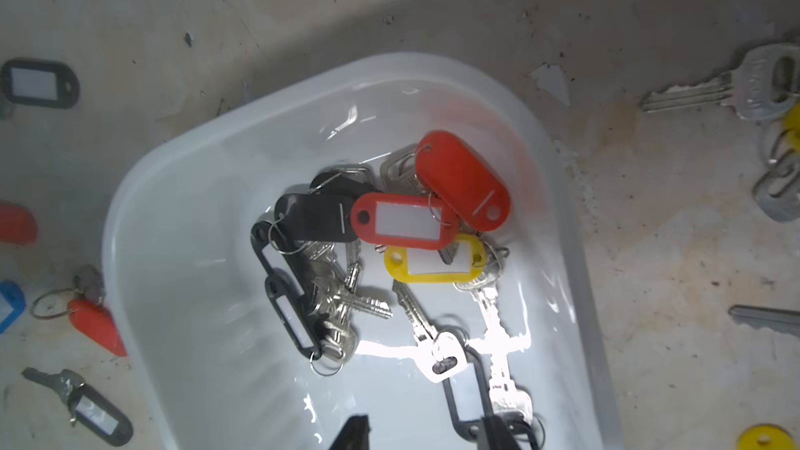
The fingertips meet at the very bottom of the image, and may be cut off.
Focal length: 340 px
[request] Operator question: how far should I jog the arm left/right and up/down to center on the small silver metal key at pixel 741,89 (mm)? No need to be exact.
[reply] 127 mm right, 80 mm up.
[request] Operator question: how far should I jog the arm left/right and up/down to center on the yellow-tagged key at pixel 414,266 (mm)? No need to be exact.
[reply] 2 mm right, 6 mm up.
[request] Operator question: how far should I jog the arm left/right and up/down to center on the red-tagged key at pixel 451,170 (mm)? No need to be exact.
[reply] 17 mm right, 50 mm up.
